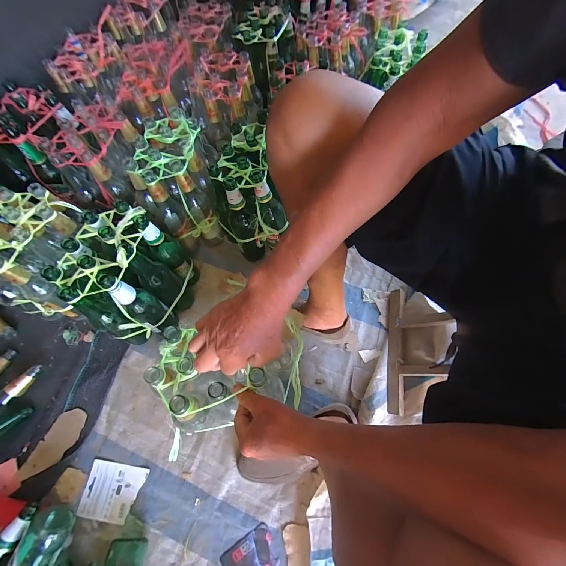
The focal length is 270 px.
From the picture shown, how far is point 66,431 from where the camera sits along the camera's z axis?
2.096ft

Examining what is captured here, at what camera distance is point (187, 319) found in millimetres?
725

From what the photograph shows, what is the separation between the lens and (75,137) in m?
0.67

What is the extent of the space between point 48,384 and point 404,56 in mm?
1313

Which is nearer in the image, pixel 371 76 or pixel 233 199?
pixel 233 199

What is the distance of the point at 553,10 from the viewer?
16.4 centimetres

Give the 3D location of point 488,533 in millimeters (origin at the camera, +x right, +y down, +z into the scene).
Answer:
(142, 173, 183)

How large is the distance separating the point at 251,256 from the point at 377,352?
0.43m

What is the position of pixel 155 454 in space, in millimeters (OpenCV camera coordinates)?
(-295, 396, 613)

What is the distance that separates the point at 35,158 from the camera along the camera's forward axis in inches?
28.71

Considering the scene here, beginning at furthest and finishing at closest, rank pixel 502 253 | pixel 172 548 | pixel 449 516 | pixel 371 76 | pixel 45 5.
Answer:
pixel 45 5
pixel 371 76
pixel 172 548
pixel 502 253
pixel 449 516

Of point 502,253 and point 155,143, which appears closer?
point 502,253

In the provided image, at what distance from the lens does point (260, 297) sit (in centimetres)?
31.4

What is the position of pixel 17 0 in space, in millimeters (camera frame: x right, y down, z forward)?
(-1060, -1129, 1062)

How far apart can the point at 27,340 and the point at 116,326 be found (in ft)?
1.24

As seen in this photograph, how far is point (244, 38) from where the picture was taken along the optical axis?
824 millimetres

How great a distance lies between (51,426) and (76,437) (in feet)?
0.24

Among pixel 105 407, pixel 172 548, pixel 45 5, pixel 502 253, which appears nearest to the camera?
pixel 502 253

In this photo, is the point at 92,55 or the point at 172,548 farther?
the point at 92,55

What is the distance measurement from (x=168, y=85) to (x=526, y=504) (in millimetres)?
1028

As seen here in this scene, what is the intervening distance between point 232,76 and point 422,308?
2.684ft

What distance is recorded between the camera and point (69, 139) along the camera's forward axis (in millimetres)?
660

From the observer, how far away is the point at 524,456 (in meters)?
0.19
